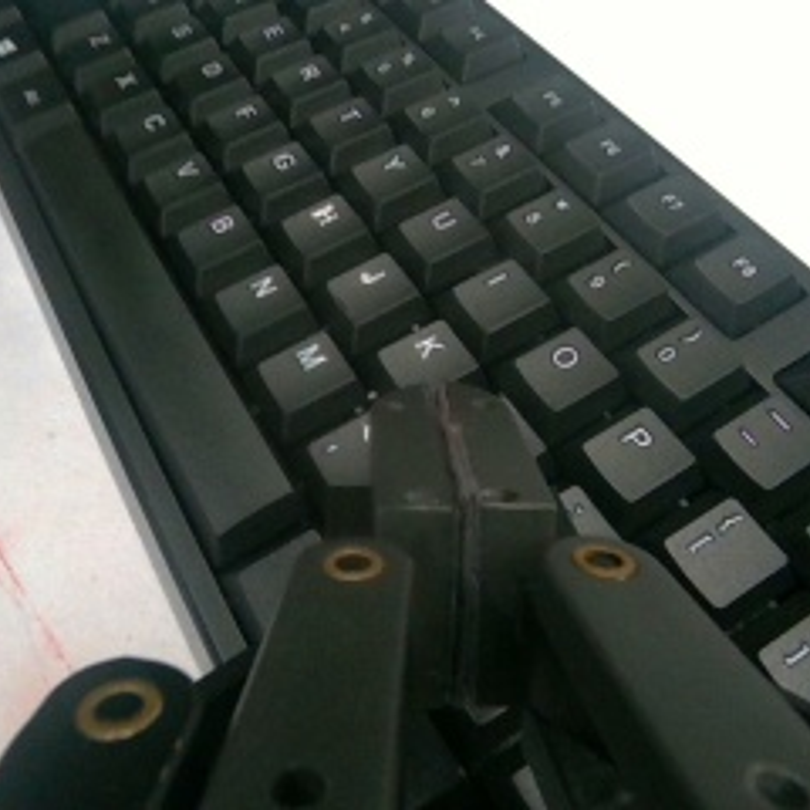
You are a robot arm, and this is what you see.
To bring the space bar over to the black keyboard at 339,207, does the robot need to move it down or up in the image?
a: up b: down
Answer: a
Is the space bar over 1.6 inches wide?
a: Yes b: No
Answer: b
